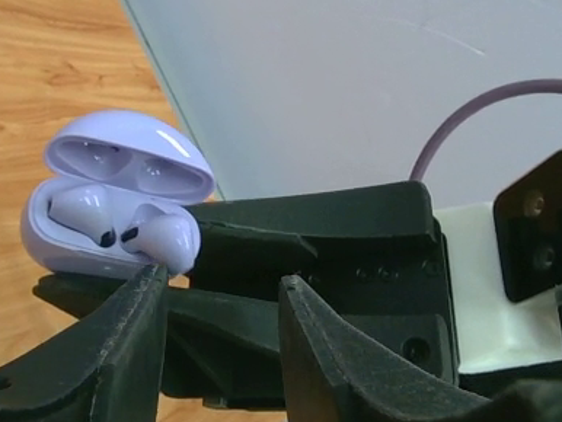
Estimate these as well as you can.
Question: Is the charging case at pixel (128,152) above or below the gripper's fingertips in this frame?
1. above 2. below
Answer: 1

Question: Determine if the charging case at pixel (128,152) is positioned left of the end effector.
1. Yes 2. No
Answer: 1

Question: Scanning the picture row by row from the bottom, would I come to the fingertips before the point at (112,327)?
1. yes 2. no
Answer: 2

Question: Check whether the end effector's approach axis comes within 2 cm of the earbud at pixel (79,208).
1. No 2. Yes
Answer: 1

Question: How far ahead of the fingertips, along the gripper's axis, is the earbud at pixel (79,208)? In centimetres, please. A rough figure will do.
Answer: 1 cm

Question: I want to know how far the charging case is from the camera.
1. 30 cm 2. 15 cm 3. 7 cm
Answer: 2

